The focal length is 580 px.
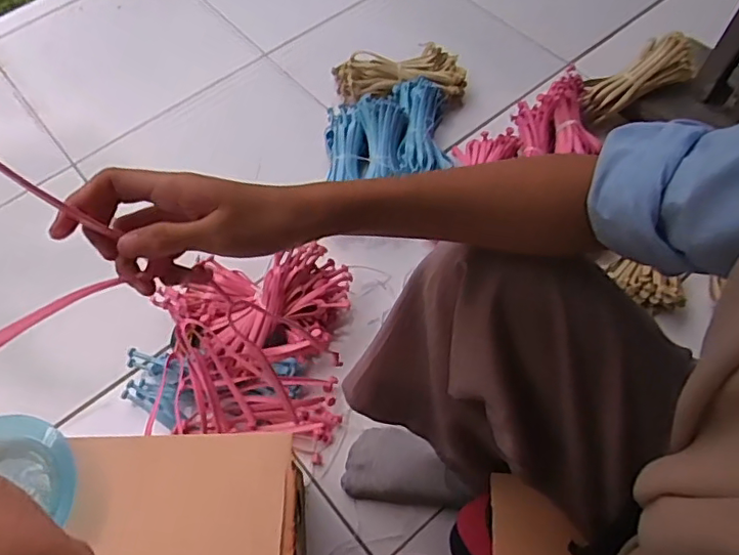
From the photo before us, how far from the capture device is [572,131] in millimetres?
840

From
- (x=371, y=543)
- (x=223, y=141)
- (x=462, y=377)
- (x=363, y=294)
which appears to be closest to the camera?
(x=462, y=377)

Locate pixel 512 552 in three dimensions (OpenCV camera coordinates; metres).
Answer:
(0.137, 0.263, 0.557)

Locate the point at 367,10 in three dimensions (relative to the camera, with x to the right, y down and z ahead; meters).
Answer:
(-0.003, -0.491, 1.072)

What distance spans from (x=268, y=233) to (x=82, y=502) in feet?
1.042

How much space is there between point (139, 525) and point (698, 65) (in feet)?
3.128

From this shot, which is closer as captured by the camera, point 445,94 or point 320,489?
point 320,489

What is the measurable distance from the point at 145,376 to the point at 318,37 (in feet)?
2.204

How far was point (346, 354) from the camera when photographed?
2.563 feet

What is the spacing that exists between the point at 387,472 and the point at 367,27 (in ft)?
2.667

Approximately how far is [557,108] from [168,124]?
719 millimetres

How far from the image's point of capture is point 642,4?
1.216 m

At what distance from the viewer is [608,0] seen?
47.02 inches

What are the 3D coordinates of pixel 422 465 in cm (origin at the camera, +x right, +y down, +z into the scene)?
(6.1, 21.7, 67.2)

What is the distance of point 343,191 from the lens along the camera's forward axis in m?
0.346

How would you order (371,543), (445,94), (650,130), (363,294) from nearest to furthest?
(650,130) < (371,543) < (363,294) < (445,94)

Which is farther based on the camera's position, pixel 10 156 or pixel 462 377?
pixel 10 156

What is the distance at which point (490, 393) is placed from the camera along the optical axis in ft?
1.347

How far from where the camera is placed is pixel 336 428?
726 mm

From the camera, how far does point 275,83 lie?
107.2 cm

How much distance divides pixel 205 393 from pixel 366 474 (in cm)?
22.4

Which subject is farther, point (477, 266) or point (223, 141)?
point (223, 141)

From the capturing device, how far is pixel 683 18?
3.462ft
